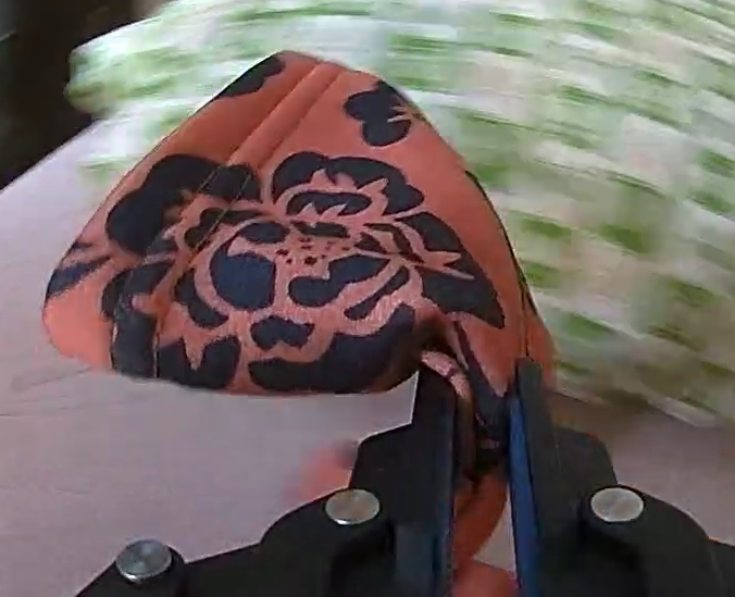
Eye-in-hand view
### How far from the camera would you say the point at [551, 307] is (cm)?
34.8 cm.

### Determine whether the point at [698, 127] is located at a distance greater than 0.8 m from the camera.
No.

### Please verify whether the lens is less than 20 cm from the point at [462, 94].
No.

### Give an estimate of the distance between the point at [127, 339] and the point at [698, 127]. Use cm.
33.8 cm.

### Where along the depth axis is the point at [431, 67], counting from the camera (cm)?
33.3 cm.

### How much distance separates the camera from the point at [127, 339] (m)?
0.122 m.

